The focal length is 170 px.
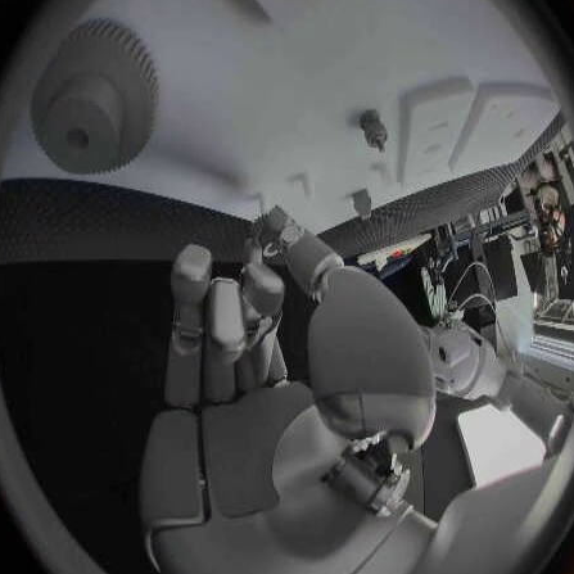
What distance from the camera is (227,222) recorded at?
0.598 ft

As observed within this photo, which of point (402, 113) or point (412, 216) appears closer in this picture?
point (402, 113)

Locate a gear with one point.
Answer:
(95,96)

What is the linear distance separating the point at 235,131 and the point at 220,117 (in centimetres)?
1.2

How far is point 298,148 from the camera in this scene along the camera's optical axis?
10.2cm

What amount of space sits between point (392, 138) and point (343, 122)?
0.046 m

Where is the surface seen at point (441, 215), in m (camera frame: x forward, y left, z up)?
(0.313, -0.379, 0.142)

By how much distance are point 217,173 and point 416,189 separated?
239 mm

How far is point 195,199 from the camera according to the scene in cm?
12.3

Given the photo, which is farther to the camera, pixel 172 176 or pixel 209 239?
pixel 209 239

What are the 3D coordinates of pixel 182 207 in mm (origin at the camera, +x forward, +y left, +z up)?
(129, 90, 55)

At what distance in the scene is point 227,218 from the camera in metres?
0.174

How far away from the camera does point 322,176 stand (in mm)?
137

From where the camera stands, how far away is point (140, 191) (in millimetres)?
90

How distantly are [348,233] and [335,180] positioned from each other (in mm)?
204

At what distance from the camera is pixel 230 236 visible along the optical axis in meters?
0.220

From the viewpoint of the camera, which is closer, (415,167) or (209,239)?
(415,167)

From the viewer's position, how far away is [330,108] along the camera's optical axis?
0.245ft
